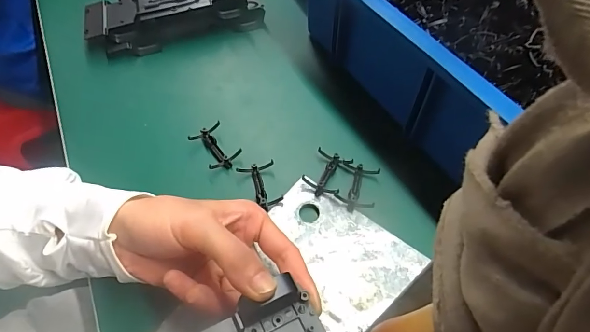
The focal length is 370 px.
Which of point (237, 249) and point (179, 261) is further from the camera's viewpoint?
point (179, 261)

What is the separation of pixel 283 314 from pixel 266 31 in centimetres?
37.5

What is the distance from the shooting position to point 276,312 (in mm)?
225

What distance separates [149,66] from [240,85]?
0.115 meters

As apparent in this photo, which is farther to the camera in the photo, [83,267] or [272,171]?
[272,171]

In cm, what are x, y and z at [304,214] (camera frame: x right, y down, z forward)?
(0.8, 4.3, 32.4)

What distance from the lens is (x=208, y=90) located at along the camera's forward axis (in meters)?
0.421

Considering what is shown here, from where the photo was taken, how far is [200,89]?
1.387 feet

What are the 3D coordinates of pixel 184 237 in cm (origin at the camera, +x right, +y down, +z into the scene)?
(-6.4, 4.1, 21.2)

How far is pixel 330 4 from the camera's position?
370 mm

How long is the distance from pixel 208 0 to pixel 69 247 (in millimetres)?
324

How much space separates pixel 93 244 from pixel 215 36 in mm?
309

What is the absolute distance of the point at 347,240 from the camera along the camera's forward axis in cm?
31.0

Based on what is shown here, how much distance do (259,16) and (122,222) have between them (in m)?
0.342

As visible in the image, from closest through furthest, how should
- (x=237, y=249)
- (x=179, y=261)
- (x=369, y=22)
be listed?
(x=237, y=249)
(x=179, y=261)
(x=369, y=22)

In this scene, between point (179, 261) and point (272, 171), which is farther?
point (272, 171)

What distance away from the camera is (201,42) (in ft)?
1.503

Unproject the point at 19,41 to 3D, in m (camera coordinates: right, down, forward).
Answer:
(-0.462, -0.209, 0.620)

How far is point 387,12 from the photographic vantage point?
0.308 metres

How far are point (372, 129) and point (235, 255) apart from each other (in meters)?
0.228

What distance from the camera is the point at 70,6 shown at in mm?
469

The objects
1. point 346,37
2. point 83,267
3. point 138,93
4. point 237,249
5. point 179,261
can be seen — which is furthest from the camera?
point 138,93

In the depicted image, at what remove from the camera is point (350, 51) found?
39.2 centimetres
